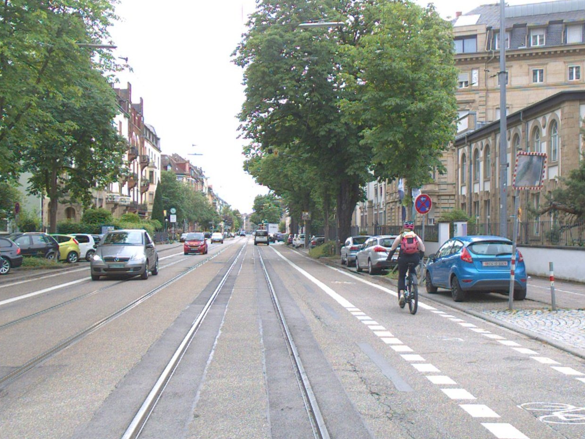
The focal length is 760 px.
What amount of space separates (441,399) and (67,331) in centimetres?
666

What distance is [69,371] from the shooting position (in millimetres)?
8279

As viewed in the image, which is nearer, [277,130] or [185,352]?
[185,352]

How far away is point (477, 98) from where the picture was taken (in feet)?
216

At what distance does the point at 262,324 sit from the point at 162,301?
195 inches

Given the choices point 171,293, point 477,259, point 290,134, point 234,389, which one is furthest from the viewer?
point 290,134

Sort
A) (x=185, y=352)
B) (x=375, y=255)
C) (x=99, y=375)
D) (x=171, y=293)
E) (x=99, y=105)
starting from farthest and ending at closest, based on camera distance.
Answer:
(x=99, y=105) → (x=375, y=255) → (x=171, y=293) → (x=185, y=352) → (x=99, y=375)

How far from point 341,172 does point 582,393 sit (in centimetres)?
3566

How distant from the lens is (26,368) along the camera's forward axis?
8.54 metres

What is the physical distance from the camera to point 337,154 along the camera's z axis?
42.3 m

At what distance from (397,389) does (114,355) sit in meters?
3.69

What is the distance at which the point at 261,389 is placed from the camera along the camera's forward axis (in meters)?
7.34

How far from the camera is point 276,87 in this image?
1708 inches

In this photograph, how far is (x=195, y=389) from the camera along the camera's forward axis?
7394 mm

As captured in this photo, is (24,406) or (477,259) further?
(477,259)

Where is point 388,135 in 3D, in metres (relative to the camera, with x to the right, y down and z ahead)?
(3.16, -2.62, 24.79)

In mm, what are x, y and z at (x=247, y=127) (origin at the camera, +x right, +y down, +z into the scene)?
(-2923, -5788, 50026)

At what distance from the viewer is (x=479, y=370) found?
346 inches

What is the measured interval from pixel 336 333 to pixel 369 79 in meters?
15.6

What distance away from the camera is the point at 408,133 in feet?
83.8

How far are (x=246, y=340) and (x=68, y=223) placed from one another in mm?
52772

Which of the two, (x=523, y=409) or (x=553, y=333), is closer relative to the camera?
(x=523, y=409)

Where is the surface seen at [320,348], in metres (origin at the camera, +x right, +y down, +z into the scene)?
(0.36, 1.63, 9.97)
